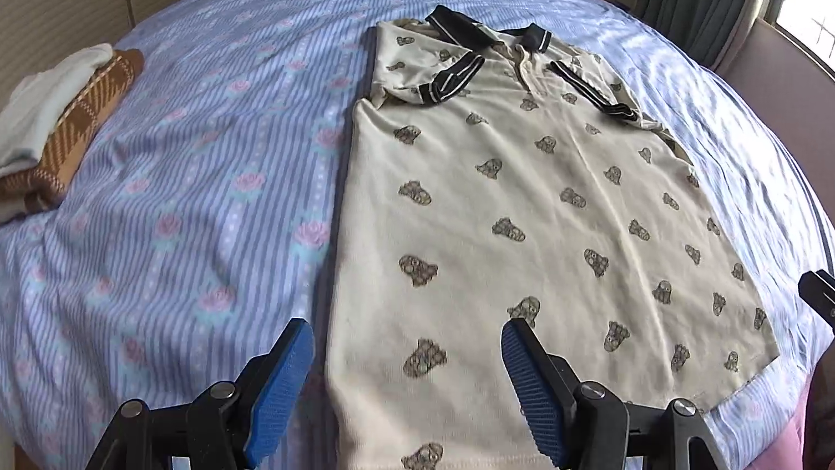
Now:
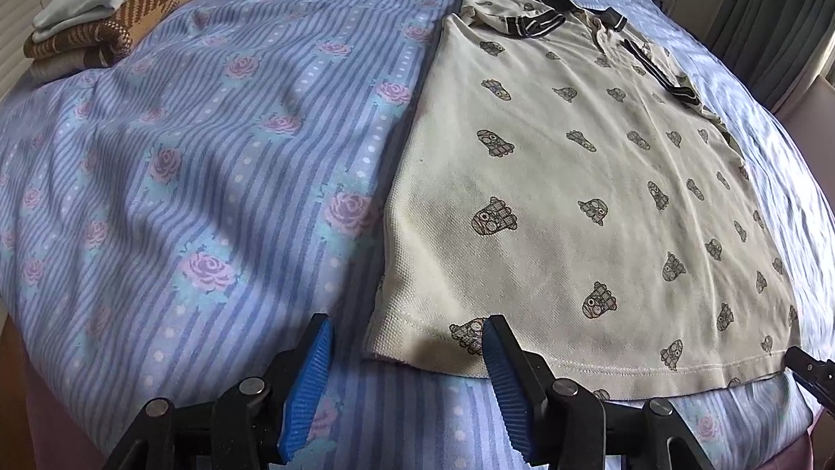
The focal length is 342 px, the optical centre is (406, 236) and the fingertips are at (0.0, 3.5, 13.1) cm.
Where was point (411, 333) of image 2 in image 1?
out of view
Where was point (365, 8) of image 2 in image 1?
[273, 113]
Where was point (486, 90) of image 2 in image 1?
[405, 198]
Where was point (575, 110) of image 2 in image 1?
[501, 187]
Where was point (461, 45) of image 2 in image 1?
[374, 145]
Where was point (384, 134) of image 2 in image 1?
[311, 290]
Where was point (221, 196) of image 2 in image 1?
[189, 383]
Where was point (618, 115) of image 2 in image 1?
[550, 173]
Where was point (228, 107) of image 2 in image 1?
[168, 278]
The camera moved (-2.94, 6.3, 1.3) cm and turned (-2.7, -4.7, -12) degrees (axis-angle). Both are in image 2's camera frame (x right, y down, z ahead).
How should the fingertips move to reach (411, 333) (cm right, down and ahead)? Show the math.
Match in image 1: out of view, so can't triangulate
Estimated depth: about 11.1 cm
Right of the camera = (x - centre x) * depth / focal length = (411 - 406) * 11.1 / 342 = 0.2 cm
Down from the camera = (y - centre y) * depth / focal length = (333 - 236) * 11.1 / 342 = 3.1 cm
Offset = (right, down, depth) - fingertips = (0.2, 3.1, 11.1) - (0.0, 3.5, 13.1) = (0.2, -0.4, -2.0) cm
Would closing now pinch that exact spot? yes
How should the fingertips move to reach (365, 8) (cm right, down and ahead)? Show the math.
Match in image 1: (273, 113)
Lens distortion: too large to triangulate
Estimated depth: about 23.6 cm
Right of the camera: about -3.4 cm
Down from the camera: about -18.9 cm
Offset = (right, down, depth) - fingertips = (-3.4, -18.9, 23.6) - (0.0, 3.5, 13.1) = (-3.4, -22.4, 10.5) cm
Would closing now pinch that exact spot? no
